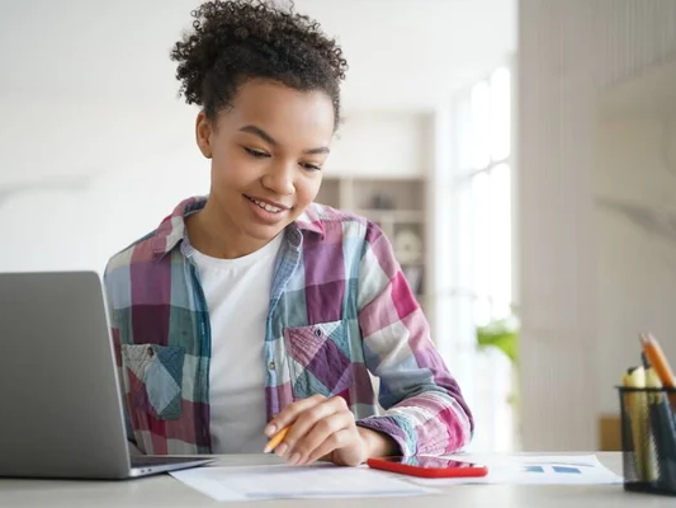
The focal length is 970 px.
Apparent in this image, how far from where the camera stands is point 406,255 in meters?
8.89

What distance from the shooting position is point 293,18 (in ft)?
5.31

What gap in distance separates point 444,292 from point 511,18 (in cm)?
316

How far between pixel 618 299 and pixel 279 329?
4.51 ft

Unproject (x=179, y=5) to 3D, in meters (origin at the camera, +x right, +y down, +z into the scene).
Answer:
(-0.97, -1.51, 5.93)

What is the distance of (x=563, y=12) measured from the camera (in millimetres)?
2956

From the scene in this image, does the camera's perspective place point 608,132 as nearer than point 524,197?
Yes

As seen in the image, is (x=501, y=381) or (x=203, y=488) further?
(x=501, y=381)

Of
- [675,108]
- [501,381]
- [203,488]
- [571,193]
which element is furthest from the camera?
[501,381]

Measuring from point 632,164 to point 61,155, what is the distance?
6547mm

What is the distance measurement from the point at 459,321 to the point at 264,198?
7178 mm

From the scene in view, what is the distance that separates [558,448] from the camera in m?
3.03

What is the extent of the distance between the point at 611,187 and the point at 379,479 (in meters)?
1.83

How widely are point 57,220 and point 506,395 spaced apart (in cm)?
404

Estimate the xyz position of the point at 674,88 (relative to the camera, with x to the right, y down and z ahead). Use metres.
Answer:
(0.83, -0.41, 2.41)

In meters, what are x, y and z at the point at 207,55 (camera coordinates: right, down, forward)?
(-0.22, -0.33, 1.63)

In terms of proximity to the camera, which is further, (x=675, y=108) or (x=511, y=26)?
(x=511, y=26)

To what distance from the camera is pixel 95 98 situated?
8404 millimetres

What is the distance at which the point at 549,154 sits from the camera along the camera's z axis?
3.06 meters

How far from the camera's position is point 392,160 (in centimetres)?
885

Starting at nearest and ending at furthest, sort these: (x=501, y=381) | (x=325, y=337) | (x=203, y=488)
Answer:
(x=203, y=488), (x=325, y=337), (x=501, y=381)

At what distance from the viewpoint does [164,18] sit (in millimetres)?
6205

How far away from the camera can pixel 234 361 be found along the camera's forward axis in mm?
1584
